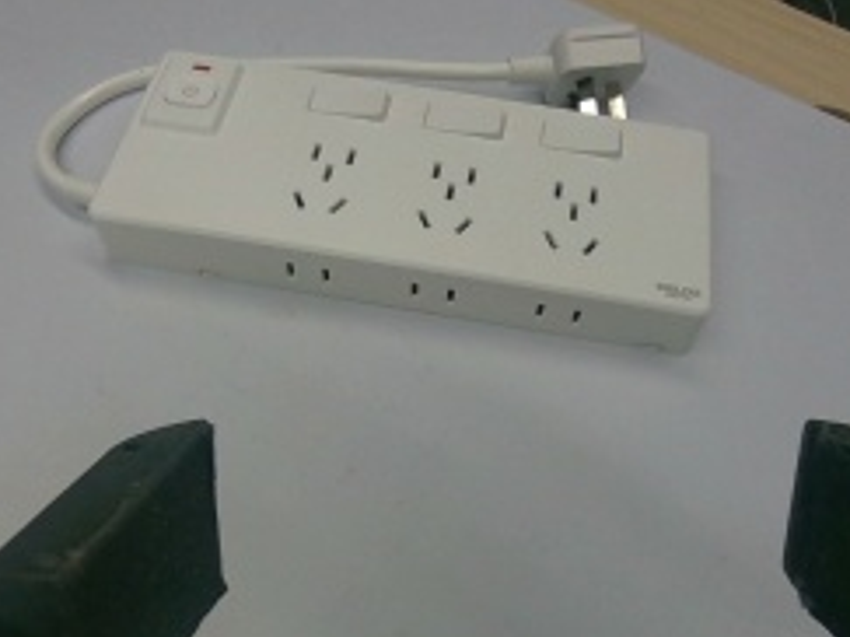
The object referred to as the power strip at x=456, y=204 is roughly 0.210 m long.
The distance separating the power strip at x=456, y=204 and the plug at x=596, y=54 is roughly 0.090 m.
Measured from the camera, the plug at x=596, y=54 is 0.291 m away.
